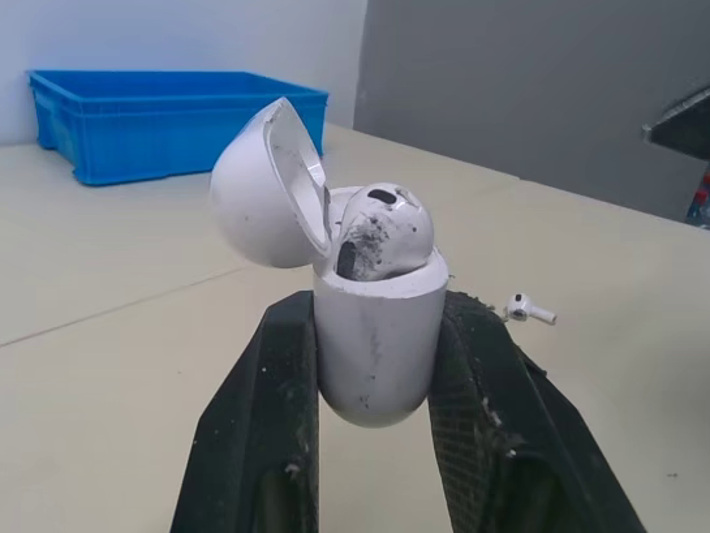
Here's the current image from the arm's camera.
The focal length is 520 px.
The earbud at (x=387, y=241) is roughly 0.5 in across.
